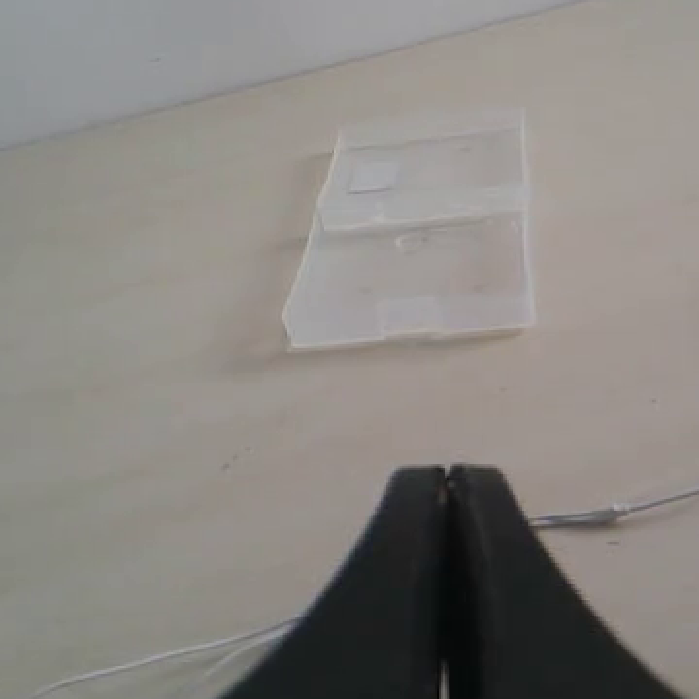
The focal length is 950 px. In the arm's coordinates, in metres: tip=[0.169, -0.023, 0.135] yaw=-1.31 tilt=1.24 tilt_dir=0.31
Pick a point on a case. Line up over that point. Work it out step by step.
Case: pixel (414, 230)
Spot straight below the gripper: below the image
Offset right in the image ≈ -0.047 m
Offset up in the image ≈ 0.320 m
Image right, in the arm's axes = (cos(yaw), sin(yaw)) = (cos(-1.31), sin(-1.31)) = (0.258, -0.966)
Image up, in the arm's axes = (-sin(yaw), cos(yaw)) = (0.966, 0.258)
Move = offset right · image right + offset up · image up = -0.047 · (0.258, -0.966) + 0.320 · (0.966, 0.258) = (0.297, 0.128) m
Goal = tip + move = (0.169, -0.023) + (0.297, 0.128) = (0.466, 0.105) m
Distance to move = √(0.297² + 0.128²) = 0.323 m
Lined up already (within 0.02 m)? 0.323 ≥ 0.02, so no
